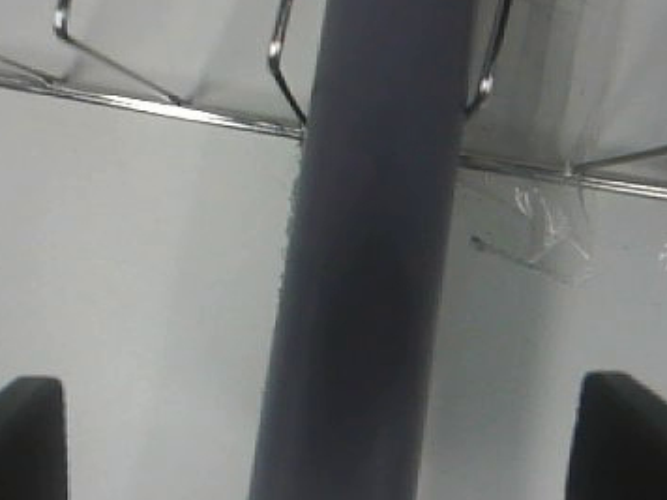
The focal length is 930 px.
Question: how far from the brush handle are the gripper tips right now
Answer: The gap is 0.062 m.

